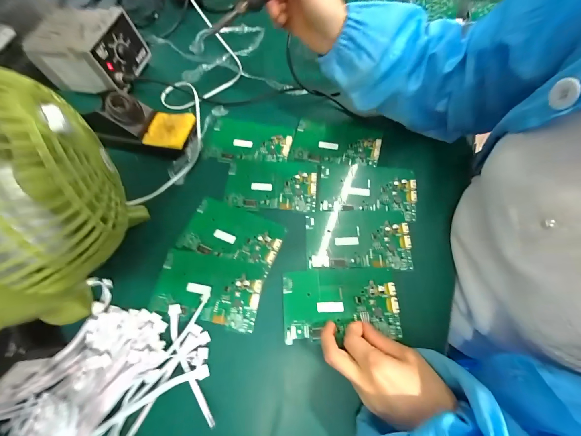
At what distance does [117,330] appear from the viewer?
11.29 inches

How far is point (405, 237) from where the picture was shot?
331 millimetres

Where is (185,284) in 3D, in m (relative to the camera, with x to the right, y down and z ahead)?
(-0.132, 0.083, 0.323)

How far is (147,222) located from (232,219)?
0.119 meters

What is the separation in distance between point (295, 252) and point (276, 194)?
9.2 cm

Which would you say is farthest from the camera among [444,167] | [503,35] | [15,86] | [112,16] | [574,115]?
[112,16]

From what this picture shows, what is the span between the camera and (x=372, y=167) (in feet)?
1.247

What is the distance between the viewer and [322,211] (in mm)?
357

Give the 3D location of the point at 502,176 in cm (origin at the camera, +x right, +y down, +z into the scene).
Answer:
(18.8, -3.7, 22.8)

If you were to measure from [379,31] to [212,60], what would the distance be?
0.345 metres

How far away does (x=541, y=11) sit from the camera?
0.212 meters

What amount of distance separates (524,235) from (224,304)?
11.83 inches

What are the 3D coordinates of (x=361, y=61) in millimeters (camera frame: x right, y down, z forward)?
(85, -186, 306)

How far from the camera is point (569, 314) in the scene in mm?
164

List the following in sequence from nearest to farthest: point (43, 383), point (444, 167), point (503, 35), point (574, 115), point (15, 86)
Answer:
point (574, 115) < point (15, 86) < point (503, 35) < point (43, 383) < point (444, 167)

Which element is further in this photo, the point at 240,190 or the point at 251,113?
the point at 251,113

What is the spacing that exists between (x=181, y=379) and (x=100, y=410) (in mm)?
89

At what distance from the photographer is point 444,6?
0.446m

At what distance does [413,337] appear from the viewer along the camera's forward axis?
283 millimetres

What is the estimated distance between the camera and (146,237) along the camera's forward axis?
0.354 meters

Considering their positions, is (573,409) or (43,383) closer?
(573,409)

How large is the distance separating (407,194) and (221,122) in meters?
0.314

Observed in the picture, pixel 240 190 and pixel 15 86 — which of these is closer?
pixel 15 86
